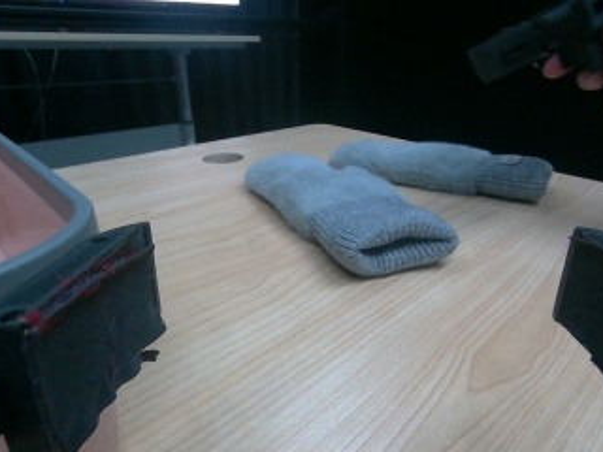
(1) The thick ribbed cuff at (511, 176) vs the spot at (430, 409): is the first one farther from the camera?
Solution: Yes
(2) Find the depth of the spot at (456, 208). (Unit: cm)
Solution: That's 35.7 cm.
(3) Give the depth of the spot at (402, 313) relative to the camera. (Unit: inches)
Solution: That's 8.7 in.
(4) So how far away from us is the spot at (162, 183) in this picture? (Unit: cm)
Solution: Its depth is about 42.0 cm.
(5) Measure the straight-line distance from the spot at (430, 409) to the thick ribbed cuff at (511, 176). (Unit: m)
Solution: 0.272 m
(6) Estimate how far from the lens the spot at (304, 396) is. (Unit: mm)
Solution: Its depth is about 169 mm.
